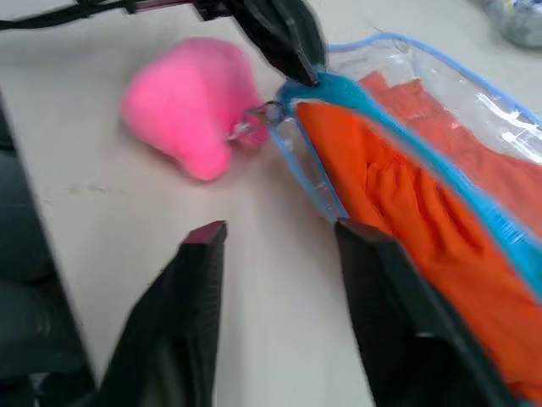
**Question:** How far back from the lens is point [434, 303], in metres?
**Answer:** Approximately 0.060 m.

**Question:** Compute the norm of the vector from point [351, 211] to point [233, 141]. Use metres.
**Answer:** Approximately 0.118 m.

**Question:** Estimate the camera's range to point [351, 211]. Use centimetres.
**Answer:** Approximately 17.6 cm.

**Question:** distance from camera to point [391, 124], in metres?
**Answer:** Approximately 0.143 m.

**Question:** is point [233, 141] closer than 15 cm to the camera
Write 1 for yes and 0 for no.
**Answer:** 0

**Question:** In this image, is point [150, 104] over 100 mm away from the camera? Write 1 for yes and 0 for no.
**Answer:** 1

